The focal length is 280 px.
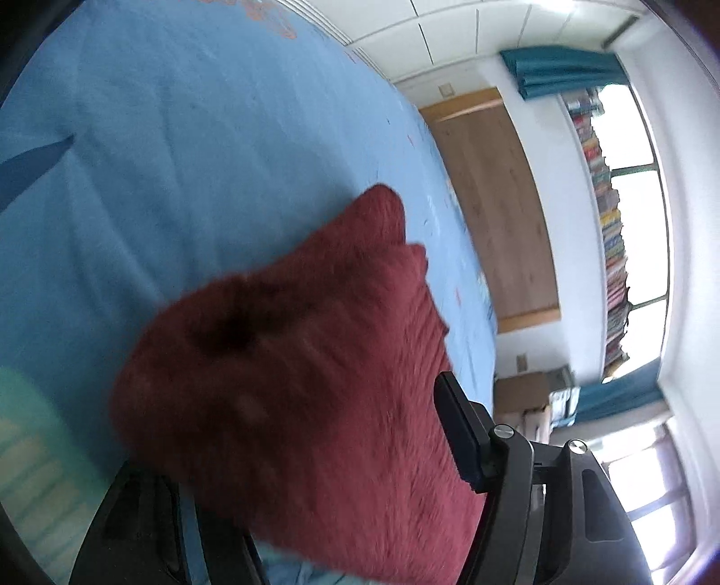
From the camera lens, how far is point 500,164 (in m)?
1.339

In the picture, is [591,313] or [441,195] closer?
[441,195]

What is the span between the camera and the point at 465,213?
1.546m

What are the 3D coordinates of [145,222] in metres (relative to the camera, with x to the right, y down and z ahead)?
(-0.096, -0.035, 0.090)

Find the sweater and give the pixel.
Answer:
[293, 383]

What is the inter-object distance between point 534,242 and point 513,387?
3.569 ft

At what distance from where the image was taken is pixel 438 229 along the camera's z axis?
23.29 inches

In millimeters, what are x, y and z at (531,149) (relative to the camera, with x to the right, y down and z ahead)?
(1019, -921, 1247)

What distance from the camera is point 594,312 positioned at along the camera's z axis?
1471mm

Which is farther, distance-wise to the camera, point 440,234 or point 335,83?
point 440,234

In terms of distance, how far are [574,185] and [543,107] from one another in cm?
52.6

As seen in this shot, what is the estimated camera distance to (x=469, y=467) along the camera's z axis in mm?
67

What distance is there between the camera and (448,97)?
1296mm

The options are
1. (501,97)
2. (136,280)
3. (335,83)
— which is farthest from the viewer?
(501,97)

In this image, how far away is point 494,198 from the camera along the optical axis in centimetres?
144.2

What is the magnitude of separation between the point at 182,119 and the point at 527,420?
2135 millimetres

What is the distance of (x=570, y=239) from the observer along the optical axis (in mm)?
1370

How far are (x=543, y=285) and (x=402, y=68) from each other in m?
1.589
